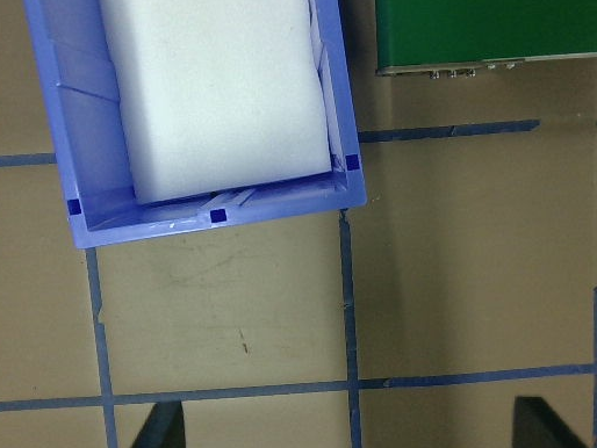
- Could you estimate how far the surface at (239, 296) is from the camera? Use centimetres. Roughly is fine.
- 51cm.
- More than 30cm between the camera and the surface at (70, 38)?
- Yes.
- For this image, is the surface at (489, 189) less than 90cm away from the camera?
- Yes.
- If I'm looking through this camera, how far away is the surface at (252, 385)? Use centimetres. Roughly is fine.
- 53cm.
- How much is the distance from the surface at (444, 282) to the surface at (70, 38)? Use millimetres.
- 374mm.
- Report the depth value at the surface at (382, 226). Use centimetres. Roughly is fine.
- 50cm.
